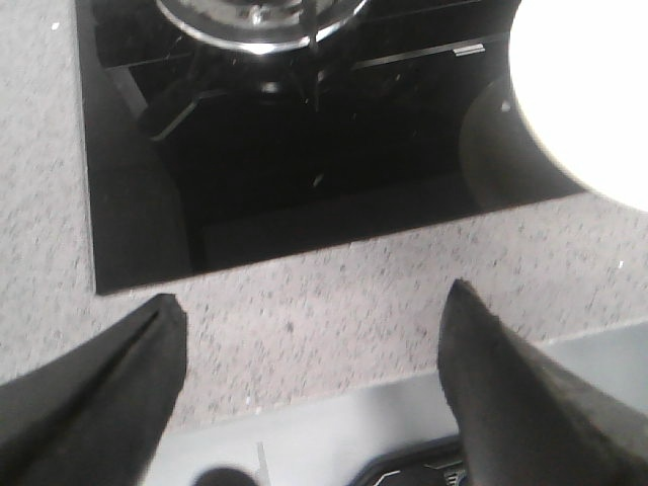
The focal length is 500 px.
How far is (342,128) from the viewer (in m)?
0.341

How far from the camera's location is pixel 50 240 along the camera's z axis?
1.034 ft

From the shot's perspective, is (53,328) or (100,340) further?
(53,328)

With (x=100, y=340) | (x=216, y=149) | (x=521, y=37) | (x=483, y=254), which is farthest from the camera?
(x=216, y=149)

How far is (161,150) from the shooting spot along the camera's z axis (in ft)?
1.100

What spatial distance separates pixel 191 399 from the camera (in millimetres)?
280

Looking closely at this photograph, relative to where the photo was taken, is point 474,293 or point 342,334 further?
point 342,334

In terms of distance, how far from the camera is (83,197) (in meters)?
0.326

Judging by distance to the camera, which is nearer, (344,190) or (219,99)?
(344,190)

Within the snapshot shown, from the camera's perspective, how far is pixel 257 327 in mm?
295

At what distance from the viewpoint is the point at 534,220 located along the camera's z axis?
31.7 cm

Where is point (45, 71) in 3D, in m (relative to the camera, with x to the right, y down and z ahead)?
(-0.202, -0.108, 0.362)

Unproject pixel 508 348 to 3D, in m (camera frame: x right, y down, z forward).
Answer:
(0.033, 0.023, 0.089)

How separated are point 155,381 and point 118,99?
30.1cm

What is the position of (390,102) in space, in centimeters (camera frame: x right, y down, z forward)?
(4.6, -8.2, 34.8)

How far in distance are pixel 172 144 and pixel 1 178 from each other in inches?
4.47

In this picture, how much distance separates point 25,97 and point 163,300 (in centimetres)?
32.2

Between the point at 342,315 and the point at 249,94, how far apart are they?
0.168 meters

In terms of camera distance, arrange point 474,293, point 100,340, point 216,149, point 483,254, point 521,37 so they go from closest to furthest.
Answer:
point 100,340 < point 474,293 < point 521,37 < point 483,254 < point 216,149

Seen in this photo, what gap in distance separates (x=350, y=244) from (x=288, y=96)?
117 mm

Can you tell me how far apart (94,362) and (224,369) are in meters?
0.216

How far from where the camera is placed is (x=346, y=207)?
12.57 inches

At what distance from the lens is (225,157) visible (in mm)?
333
